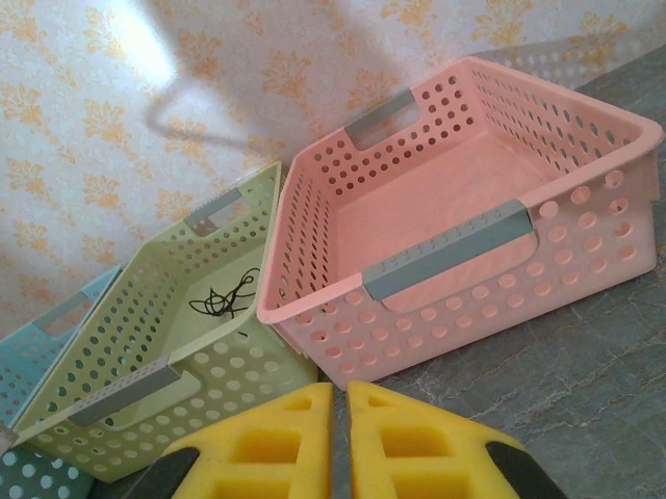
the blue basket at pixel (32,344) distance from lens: 50.7 centimeters
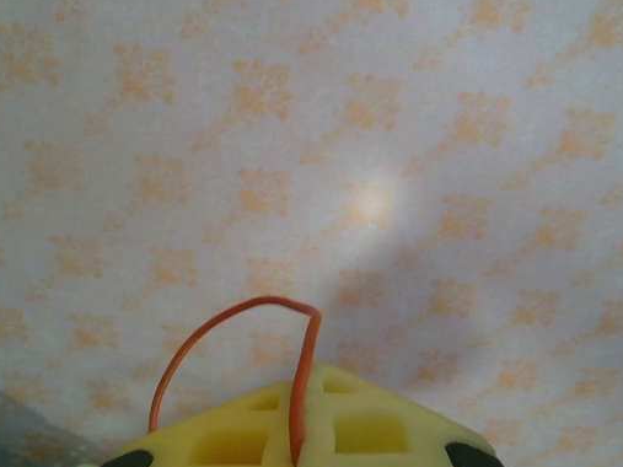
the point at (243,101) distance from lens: 39.6 centimeters
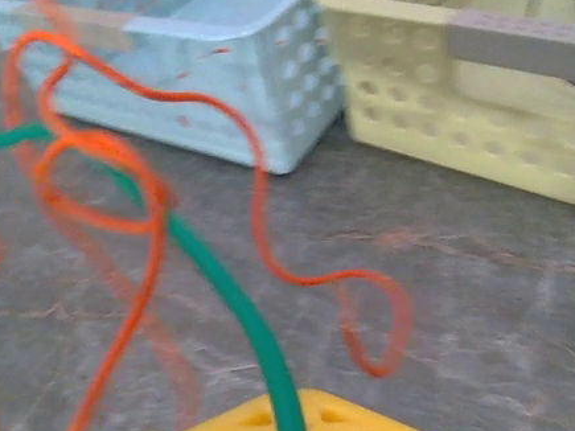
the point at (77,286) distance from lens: 23.6 centimeters
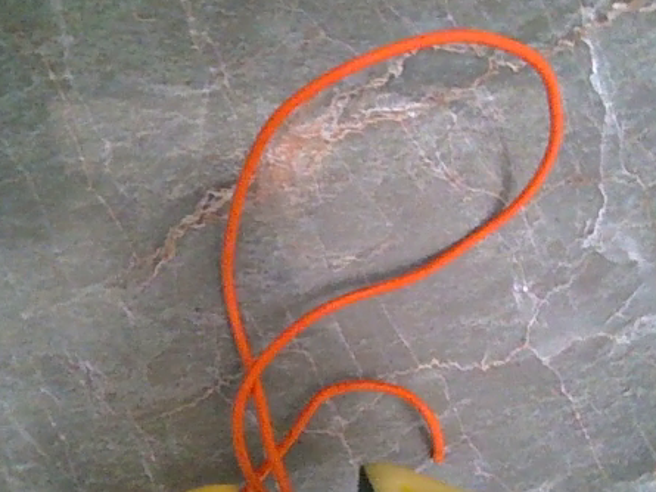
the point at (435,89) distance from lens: 10.8 centimeters
